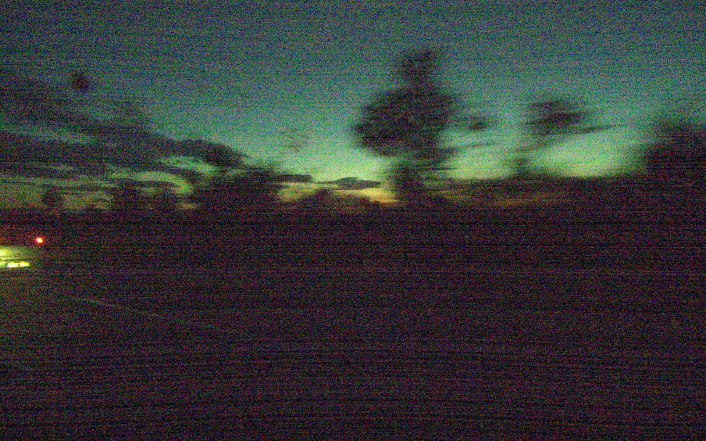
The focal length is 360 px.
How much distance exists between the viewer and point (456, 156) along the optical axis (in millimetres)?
17324

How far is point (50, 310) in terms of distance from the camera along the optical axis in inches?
271

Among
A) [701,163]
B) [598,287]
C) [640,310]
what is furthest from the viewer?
[701,163]

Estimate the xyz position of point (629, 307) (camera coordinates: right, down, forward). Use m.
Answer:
(5.47, 1.52, 7.17)

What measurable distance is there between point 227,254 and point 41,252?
22.4 ft

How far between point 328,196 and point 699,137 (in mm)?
15526

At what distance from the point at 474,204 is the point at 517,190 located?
6.07 ft

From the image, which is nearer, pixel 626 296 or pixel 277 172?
pixel 626 296

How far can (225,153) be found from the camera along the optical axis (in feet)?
84.7

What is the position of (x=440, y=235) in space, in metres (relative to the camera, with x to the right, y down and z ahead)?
(4.07, 0.35, 16.82)

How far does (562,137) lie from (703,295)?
25.2ft

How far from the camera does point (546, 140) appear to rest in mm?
15555

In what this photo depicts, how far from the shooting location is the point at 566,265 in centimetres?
1052

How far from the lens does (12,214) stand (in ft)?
159

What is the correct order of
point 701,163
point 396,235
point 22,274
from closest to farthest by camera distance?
point 701,163 < point 22,274 < point 396,235

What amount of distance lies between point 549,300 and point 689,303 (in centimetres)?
268

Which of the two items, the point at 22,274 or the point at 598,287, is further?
the point at 22,274

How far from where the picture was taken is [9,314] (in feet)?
21.7

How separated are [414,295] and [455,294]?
39.0 inches

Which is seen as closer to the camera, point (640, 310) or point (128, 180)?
point (640, 310)

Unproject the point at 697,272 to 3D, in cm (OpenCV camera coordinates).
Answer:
(835, 107, 876)

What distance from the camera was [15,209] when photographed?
159ft

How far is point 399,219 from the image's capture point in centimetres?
1746
